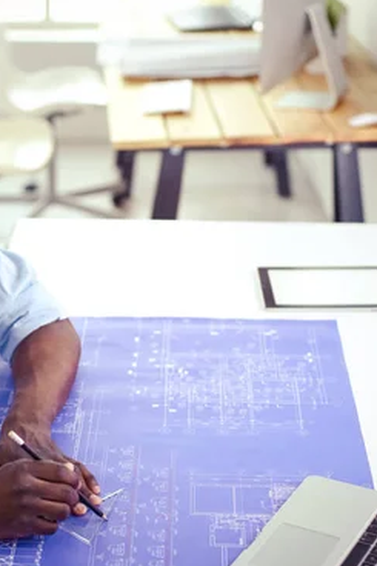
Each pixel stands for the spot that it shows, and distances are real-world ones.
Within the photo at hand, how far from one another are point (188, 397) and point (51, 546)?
0.41 m

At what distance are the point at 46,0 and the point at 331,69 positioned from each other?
6.24 ft

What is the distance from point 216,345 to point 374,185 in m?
2.27

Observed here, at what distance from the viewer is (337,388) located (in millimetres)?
1827

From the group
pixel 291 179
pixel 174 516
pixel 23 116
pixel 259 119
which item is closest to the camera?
pixel 174 516

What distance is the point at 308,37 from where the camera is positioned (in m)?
3.53

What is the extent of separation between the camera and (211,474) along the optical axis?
5.24 ft

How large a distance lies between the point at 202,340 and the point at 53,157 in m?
2.39

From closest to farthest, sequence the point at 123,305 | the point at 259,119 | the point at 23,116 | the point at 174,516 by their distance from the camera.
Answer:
the point at 174,516, the point at 123,305, the point at 259,119, the point at 23,116

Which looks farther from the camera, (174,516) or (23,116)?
(23,116)

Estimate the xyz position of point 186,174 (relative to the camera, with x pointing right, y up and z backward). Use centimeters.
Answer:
(-1, 45, -513)

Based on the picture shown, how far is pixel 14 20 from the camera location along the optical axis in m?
5.02

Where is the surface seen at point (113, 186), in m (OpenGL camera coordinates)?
(-0.29, 0.37, -4.69)

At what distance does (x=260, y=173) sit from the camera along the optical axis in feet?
17.0

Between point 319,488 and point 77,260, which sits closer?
point 319,488

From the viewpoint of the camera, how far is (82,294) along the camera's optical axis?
2146mm

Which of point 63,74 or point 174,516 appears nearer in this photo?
point 174,516

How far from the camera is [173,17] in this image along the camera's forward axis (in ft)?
13.7

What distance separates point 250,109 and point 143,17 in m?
0.96

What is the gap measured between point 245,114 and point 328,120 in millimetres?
228

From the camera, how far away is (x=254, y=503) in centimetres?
154

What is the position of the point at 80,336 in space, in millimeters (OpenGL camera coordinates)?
(-174, -86, -1988)

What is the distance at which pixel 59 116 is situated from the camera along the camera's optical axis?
4379 millimetres
